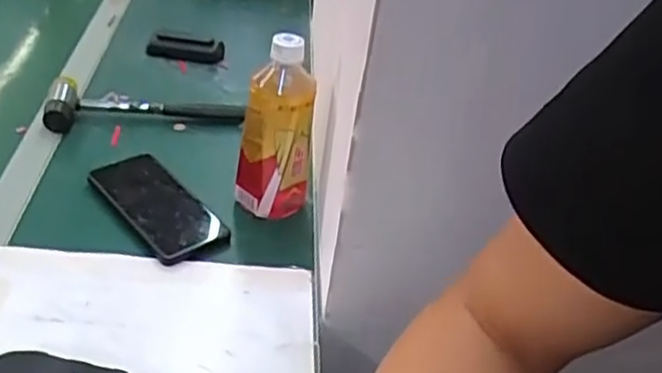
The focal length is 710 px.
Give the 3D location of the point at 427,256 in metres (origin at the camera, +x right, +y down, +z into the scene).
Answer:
(0.080, 0.058, 0.594)

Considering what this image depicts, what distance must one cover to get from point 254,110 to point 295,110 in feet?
0.132

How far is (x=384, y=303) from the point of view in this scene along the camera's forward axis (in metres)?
0.619

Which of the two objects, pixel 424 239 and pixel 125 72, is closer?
pixel 424 239

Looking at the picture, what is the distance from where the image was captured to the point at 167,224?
685 millimetres

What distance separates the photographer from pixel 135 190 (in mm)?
715

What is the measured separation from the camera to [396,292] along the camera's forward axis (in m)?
0.612

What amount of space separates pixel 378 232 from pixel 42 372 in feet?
0.958

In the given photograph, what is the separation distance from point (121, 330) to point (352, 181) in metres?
0.237

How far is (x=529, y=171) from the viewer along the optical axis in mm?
335

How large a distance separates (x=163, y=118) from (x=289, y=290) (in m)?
0.311

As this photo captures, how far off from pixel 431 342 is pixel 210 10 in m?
0.952

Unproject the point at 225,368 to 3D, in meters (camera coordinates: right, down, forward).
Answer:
(-0.087, 0.150, 0.569)

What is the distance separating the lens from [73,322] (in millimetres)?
583

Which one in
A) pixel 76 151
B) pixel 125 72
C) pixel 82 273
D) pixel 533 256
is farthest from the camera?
pixel 125 72

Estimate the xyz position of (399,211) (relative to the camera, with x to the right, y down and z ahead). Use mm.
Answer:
(53, 20, 564)

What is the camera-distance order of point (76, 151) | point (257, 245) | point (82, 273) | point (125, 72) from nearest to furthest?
point (82, 273), point (257, 245), point (76, 151), point (125, 72)

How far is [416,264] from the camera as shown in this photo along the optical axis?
1.960ft

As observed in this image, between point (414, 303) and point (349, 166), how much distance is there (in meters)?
0.156

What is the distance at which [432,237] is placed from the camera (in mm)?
582

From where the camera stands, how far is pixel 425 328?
384 mm

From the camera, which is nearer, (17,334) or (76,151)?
(17,334)

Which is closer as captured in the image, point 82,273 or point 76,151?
point 82,273
